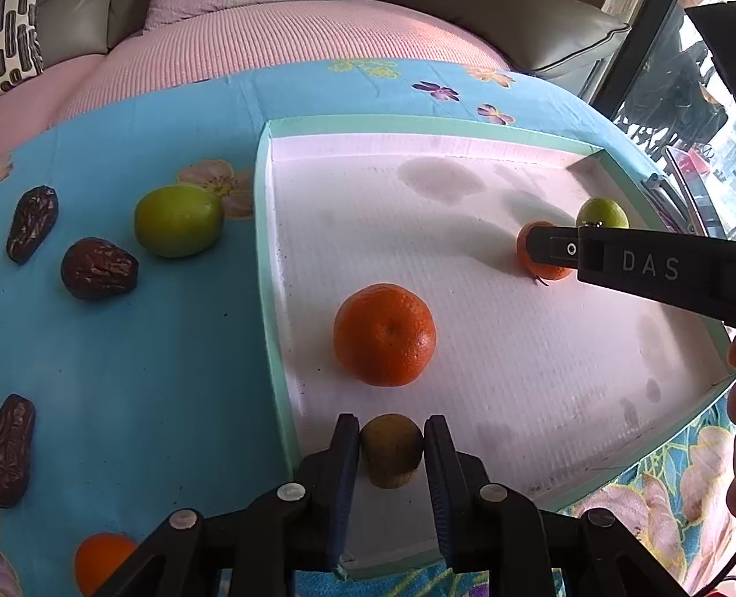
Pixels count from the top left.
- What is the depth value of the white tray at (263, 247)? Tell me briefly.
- The camera is 14.5 centimetres from the white tray at (263, 247).
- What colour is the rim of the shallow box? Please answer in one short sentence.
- The rim of the box is pale green.
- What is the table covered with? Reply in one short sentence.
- The table is covered with a flower-patterned cloth.
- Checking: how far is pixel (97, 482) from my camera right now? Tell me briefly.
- 10.3 centimetres from the camera.
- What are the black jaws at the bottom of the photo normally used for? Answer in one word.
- Gripping
